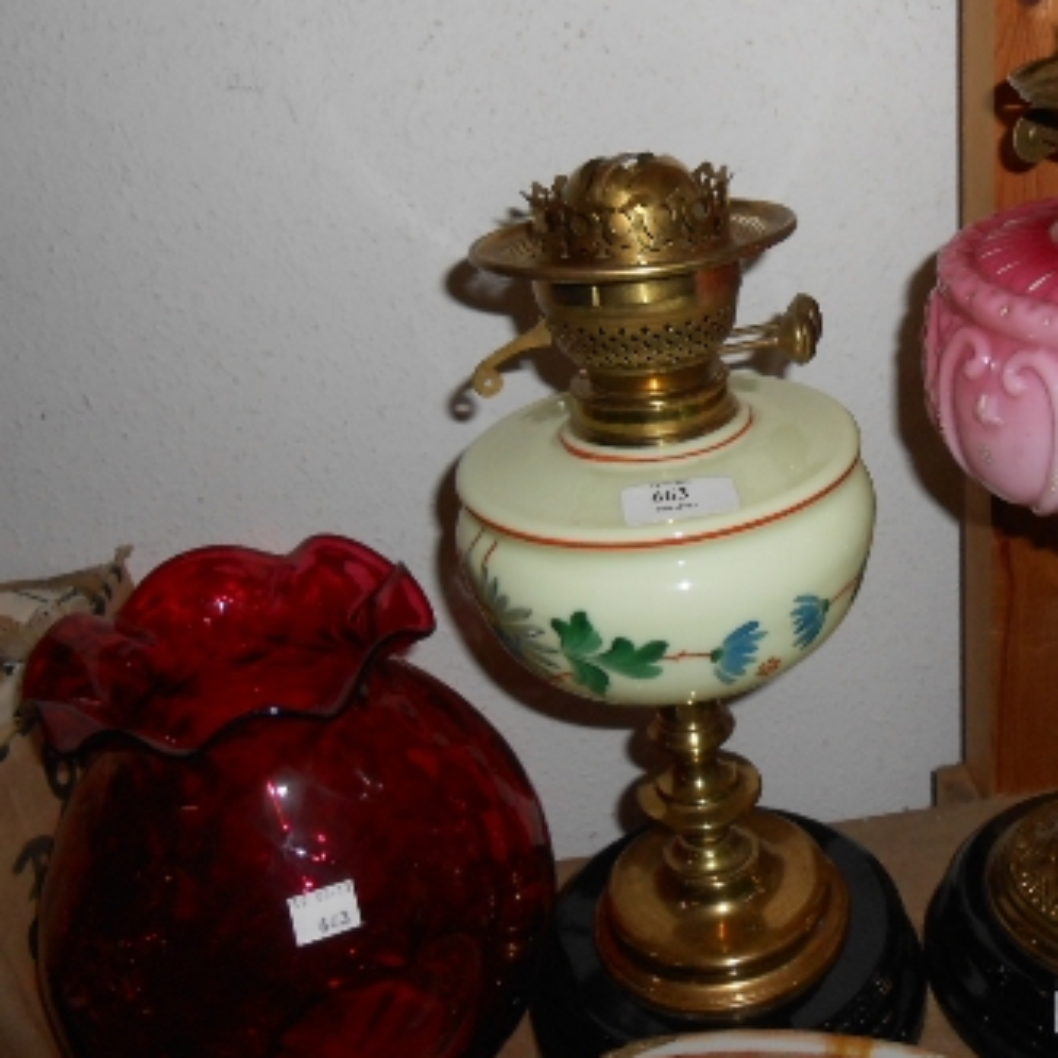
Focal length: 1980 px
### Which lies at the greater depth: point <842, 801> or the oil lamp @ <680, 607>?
Point <842, 801> is the farther one.

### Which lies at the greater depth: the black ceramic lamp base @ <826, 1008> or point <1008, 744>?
Point <1008, 744> is the farther one.

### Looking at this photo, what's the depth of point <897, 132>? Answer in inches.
Maybe 31.8 inches.

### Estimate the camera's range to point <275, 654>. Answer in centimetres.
It's about 75.3 centimetres away.

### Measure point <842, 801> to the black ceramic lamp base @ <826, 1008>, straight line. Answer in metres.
About 0.237 metres apart.

